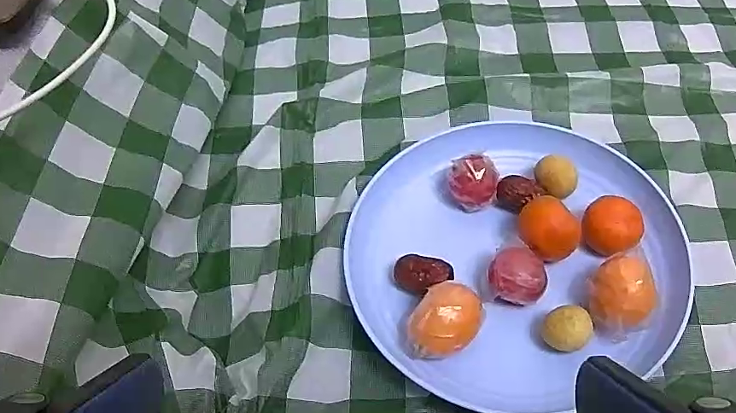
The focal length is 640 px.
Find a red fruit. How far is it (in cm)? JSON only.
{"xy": [518, 278], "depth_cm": 33.6}
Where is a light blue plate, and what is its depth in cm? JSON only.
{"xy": [504, 370], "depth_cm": 32.2}
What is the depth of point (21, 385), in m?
0.21
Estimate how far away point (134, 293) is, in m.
0.32
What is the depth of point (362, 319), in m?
0.32
